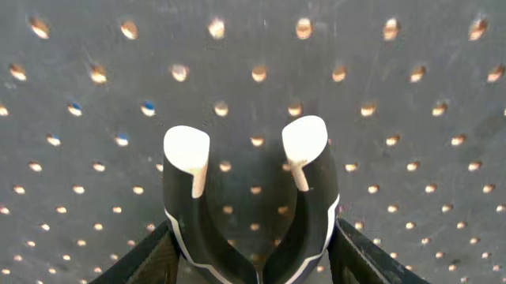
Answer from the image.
Centering the claw on the pliers at (190, 213) means moving it 1.8 cm left and 2.0 cm up.
The depth of the pliers at (190, 213) is 7.9 cm.
